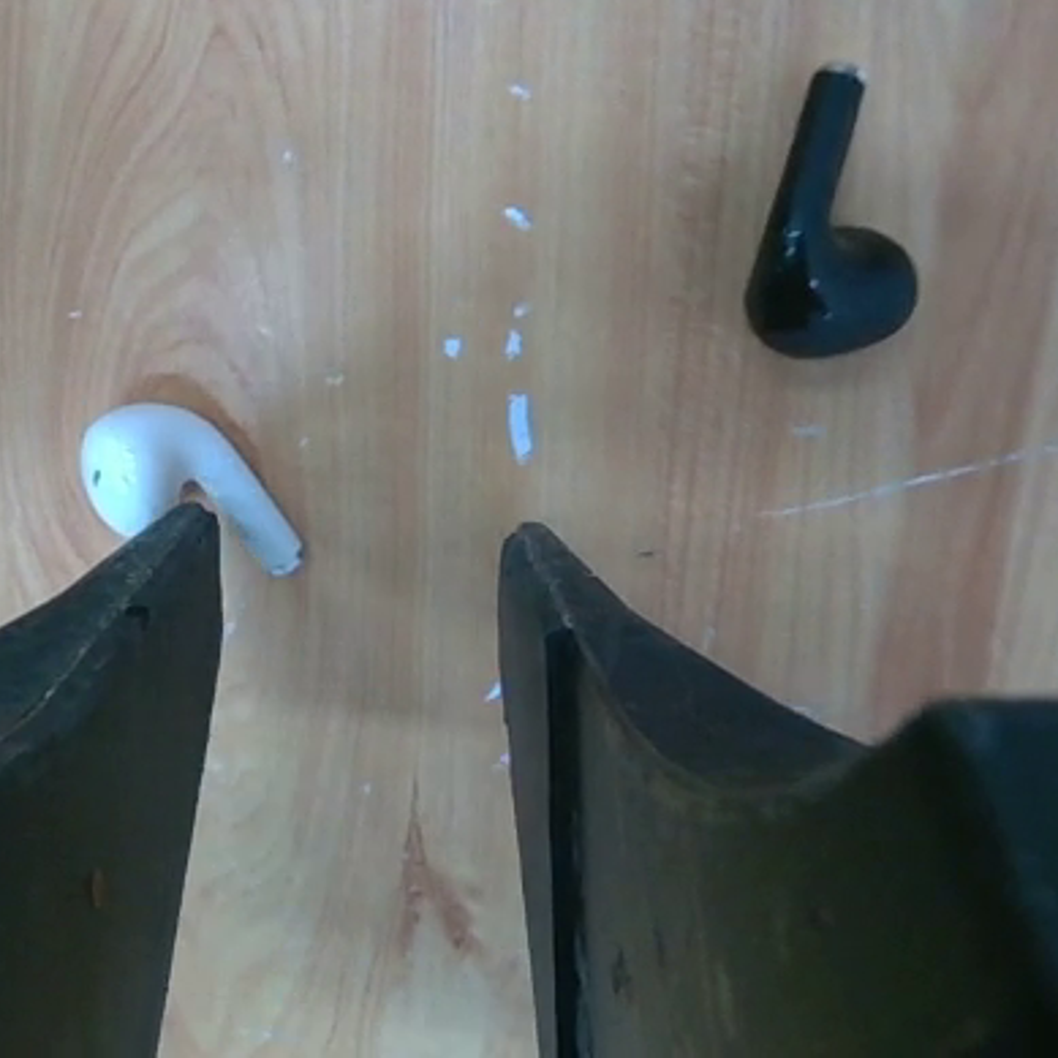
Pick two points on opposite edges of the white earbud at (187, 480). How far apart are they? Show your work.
True span ≈ 2.6 cm
Opposite edges: (81, 453), (276, 504)
Apparent span = sqrt((276 - 81)^2 + (504 - 453)^2) = 202 px
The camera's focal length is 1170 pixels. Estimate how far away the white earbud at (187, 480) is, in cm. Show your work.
Depth = focal length * true span / apparent span = 1170 * 2.6 / 202 = 15.1 cm
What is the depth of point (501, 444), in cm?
14.9
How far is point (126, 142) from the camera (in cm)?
14.6
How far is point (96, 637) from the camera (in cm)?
10.2
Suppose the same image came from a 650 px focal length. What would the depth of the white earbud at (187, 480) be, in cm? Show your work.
Depth = focal length * true span / apparent span = 650 * 2.6 / 202 = 8.4 cm
